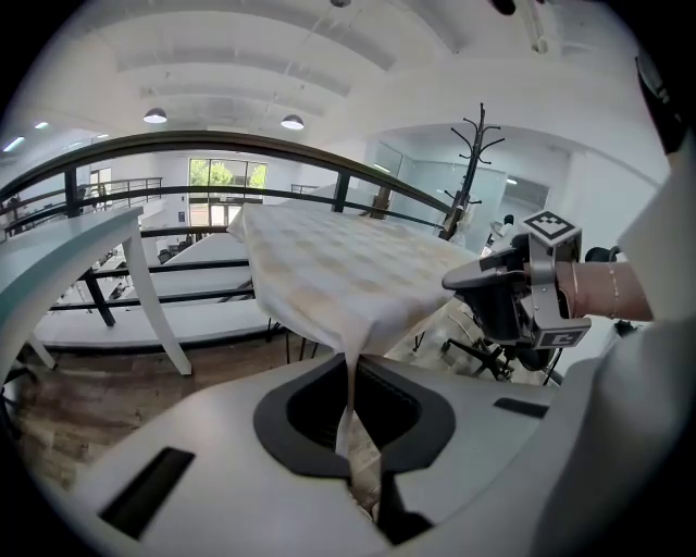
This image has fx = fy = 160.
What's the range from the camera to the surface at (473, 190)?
281.1 cm
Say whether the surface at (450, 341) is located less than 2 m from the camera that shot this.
yes
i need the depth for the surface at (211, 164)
388.6 cm
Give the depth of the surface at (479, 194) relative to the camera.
273.0 cm
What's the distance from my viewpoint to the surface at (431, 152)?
309.8 cm
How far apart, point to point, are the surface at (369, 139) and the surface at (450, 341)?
391.0 cm
